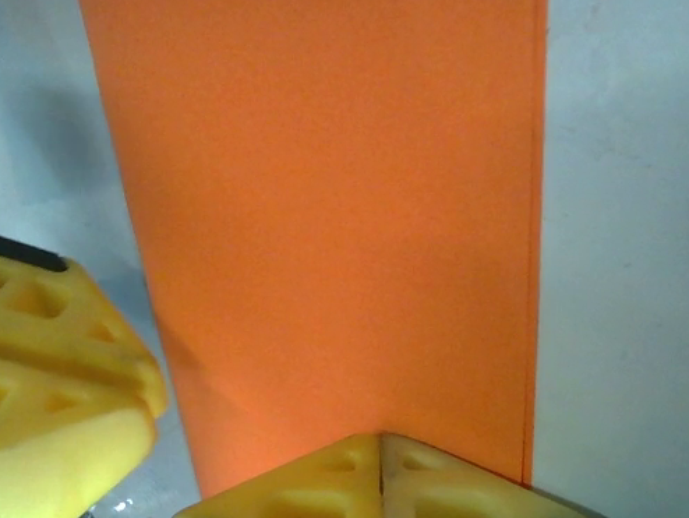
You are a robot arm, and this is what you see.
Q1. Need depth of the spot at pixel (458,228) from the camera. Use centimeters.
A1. Roughly 6.6 centimeters from the viewpoint.

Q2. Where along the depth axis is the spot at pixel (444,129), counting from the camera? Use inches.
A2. 2.5 inches from the camera.

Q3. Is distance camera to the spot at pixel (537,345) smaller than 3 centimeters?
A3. no

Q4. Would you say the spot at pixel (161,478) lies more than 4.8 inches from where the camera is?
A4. yes

